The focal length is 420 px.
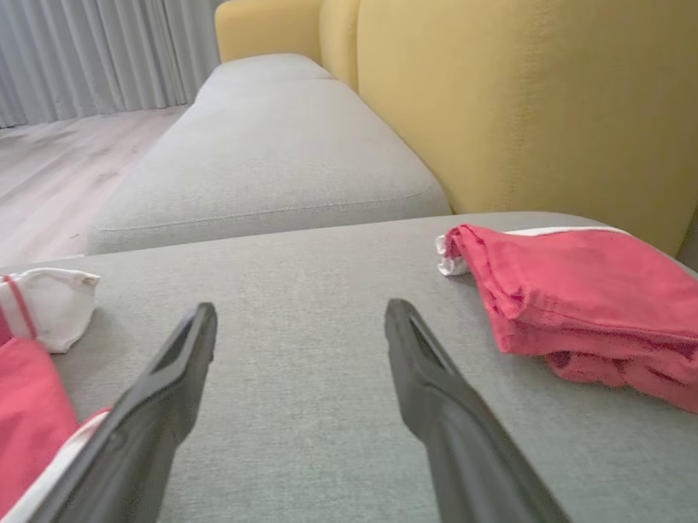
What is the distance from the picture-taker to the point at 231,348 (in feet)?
0.88

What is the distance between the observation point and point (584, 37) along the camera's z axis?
0.49m

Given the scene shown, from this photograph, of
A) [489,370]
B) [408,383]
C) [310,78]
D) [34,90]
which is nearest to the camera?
[408,383]

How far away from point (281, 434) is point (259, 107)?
96.3cm

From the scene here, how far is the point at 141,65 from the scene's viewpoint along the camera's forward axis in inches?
125.99

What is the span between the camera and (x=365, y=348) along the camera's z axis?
10.60 inches

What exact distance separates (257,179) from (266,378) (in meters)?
0.44

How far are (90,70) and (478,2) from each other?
3.60m

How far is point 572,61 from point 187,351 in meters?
0.56

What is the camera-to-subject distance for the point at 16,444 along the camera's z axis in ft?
0.56

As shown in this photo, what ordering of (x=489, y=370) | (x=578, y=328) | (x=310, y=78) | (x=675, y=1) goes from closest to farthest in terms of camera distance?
(x=578, y=328) → (x=489, y=370) → (x=675, y=1) → (x=310, y=78)

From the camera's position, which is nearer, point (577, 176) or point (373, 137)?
point (577, 176)

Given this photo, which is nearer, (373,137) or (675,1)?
(675,1)

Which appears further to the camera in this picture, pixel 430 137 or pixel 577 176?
pixel 430 137

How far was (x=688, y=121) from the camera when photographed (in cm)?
55.6

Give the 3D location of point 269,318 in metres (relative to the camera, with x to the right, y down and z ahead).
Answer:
(-0.057, 0.041, 0.293)

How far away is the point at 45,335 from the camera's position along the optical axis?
24.8cm

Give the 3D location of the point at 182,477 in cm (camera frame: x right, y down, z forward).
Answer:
(-8.1, 10.5, 19.1)

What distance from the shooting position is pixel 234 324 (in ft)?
0.94

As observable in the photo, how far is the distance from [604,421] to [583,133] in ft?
1.39

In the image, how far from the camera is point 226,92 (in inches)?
50.89

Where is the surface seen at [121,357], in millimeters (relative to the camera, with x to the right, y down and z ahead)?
(-150, 63, 259)

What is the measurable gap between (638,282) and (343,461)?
0.24m
